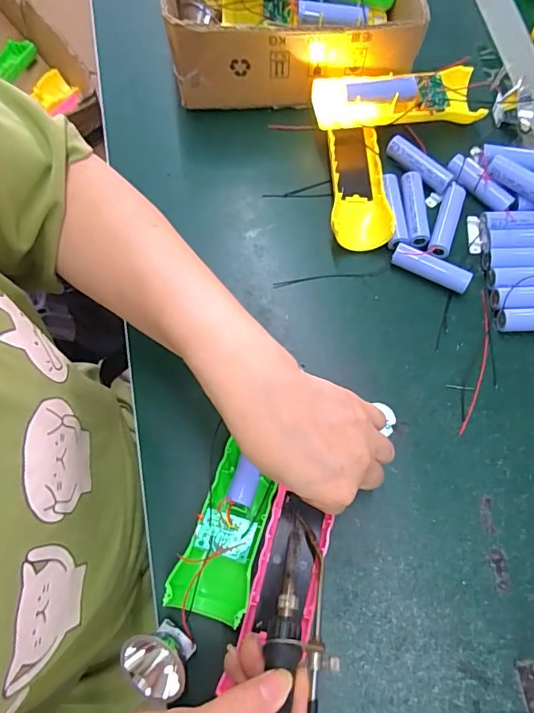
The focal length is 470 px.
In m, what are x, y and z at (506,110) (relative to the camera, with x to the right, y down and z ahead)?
(0.223, -0.224, 0.431)

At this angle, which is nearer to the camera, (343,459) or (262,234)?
(343,459)

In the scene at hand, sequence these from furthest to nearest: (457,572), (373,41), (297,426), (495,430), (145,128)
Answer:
(145,128) > (373,41) > (495,430) > (457,572) > (297,426)

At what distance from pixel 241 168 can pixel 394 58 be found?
0.159 m

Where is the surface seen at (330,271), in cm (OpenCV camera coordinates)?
(5.6, -6.9, 39.6)

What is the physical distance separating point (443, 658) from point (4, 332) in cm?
32.2

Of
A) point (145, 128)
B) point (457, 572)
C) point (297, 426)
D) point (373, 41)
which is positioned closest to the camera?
point (297, 426)

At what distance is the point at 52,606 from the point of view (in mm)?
218

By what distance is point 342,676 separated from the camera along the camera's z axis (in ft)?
0.937

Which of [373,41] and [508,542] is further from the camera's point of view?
[373,41]

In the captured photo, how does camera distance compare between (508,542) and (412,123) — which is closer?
(508,542)

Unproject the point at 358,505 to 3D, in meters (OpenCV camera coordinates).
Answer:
(0.068, 0.109, 0.324)

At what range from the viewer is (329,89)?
1.340 feet

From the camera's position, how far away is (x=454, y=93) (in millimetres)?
416

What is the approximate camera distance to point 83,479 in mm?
248

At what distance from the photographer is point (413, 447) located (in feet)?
1.111

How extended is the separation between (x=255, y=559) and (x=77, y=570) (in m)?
0.106

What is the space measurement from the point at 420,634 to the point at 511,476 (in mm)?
130

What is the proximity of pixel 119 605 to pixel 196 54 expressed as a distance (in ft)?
1.395

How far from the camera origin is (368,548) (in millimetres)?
313

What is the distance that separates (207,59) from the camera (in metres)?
0.406

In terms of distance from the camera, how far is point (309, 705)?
8.88 inches

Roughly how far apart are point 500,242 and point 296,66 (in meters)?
0.230
